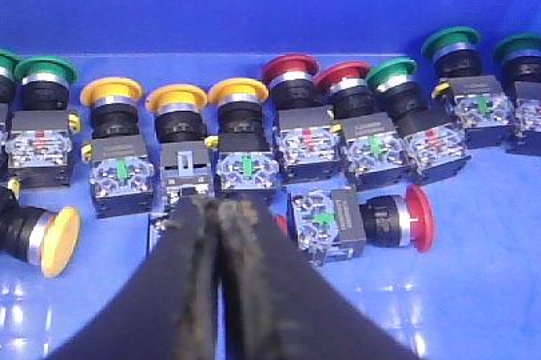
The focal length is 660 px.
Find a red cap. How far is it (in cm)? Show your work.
Location: (418, 206)
Edge pixels: (415, 186), (426, 249)
Span in the image = √((426 - 415)² + (249 - 186)²) = 64 px
Real span ≈ 3.5 cm
Distance = focal length · real span / span in the image = 660 · 3.5 / 64 = 36.1 cm
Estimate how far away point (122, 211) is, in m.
0.377
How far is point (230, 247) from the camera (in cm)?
10.2
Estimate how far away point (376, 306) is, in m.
0.360
